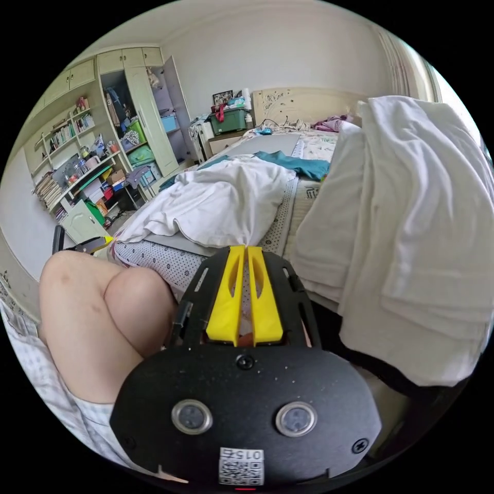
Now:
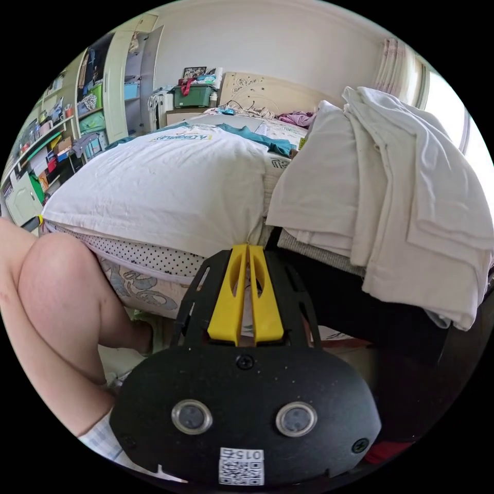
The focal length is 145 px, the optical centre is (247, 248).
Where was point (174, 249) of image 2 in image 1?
hidden
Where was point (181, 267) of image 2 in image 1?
hidden
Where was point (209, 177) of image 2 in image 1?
[247, 223]
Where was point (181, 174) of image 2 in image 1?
[225, 221]
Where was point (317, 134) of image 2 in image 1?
[330, 182]
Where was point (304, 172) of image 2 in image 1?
[313, 228]
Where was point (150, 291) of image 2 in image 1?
hidden
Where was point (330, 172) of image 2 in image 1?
[335, 227]
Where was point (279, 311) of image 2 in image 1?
on the gripper
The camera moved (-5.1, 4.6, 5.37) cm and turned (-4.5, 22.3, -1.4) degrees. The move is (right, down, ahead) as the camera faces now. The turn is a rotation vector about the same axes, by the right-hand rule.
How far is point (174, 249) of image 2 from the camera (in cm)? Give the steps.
In image 1: hidden, so can't triangulate
Depth ≈ 17.3 cm
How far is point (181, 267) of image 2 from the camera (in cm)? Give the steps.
In image 1: hidden, so can't triangulate
Depth ≈ 17.5 cm
